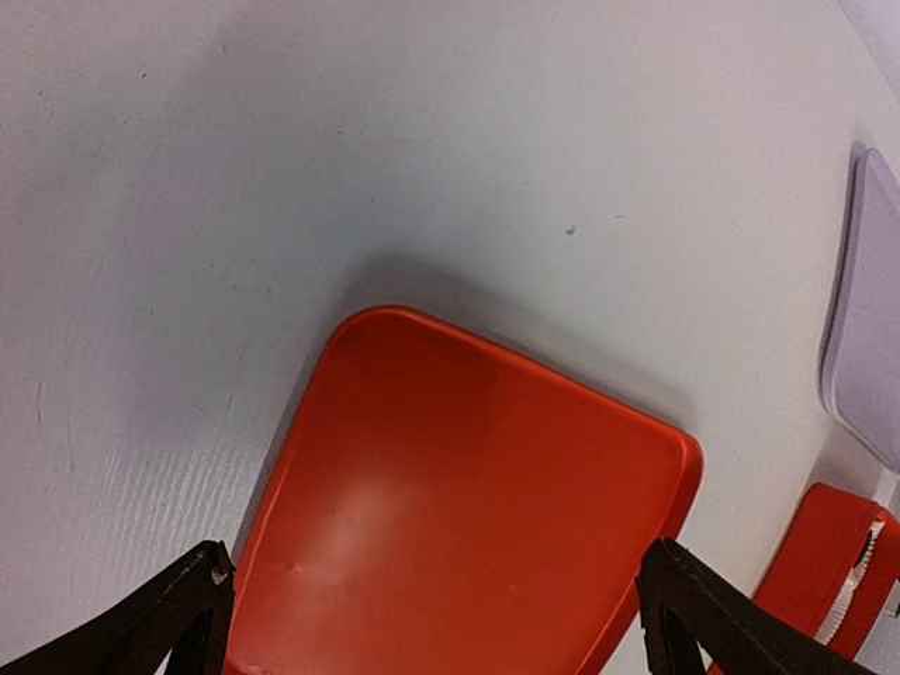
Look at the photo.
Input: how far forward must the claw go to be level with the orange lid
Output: approx. 6.9 centimetres
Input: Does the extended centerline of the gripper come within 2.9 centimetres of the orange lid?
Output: no
